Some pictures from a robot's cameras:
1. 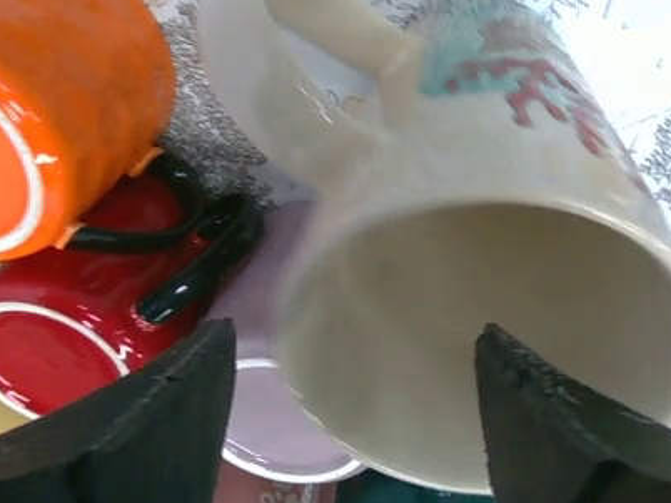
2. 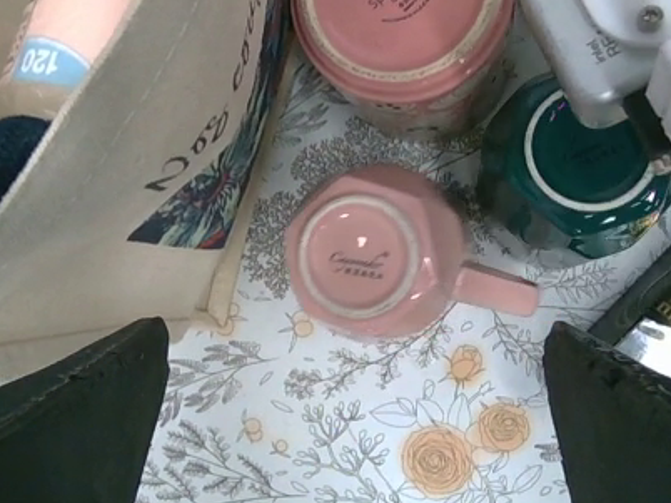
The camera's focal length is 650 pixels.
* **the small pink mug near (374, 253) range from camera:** 24.9 centimeters
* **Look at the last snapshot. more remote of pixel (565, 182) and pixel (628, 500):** Pixel (565, 182)
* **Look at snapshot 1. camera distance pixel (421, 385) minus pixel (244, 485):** -13.2 centimeters
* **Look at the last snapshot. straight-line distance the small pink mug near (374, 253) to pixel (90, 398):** 15.3 centimeters
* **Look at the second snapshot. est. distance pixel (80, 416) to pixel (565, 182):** 18.1 centimeters
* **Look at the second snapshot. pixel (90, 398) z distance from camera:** 10.8 centimeters
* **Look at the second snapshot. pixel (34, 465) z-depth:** 9.0 centimeters
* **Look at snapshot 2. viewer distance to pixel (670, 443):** 8.5 centimeters
